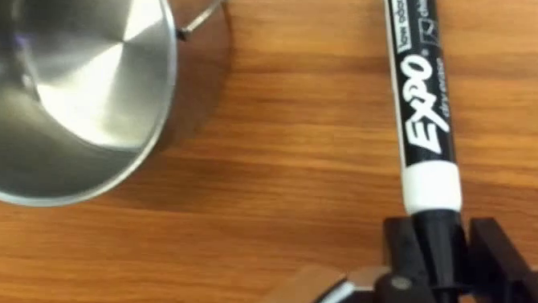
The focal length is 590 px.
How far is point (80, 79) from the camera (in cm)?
24.4
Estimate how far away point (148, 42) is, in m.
0.239
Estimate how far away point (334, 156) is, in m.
0.243
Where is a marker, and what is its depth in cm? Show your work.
Location: (430, 174)
Opposite edges: (396, 118), (450, 112)
Size in the image = √((450 − 396)² + (118 − 112)²) = 54 px
Real size ≈ 1.6 cm
Distance = focal length × real size / size in the image = 590 × 1.6 / 54 = 17.5 cm
